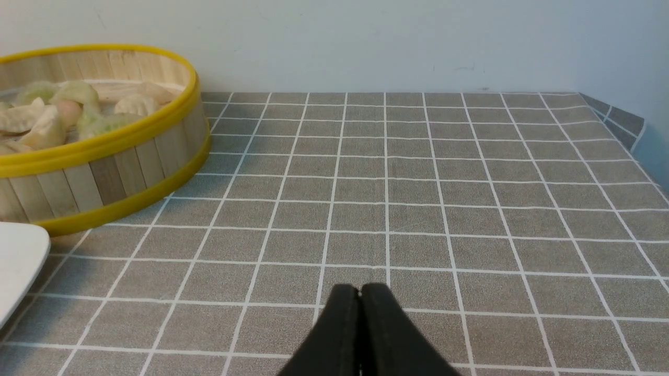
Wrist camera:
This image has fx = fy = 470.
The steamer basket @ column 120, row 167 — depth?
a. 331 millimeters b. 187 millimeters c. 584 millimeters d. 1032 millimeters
a. 331 millimeters
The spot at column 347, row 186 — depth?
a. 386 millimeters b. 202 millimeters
a. 386 millimeters
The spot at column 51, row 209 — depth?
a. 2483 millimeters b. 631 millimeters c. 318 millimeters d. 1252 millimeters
c. 318 millimeters
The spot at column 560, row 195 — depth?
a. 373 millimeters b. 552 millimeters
a. 373 millimeters
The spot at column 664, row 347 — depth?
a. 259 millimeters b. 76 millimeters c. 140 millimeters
a. 259 millimeters
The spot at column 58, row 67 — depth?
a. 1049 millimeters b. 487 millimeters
b. 487 millimeters
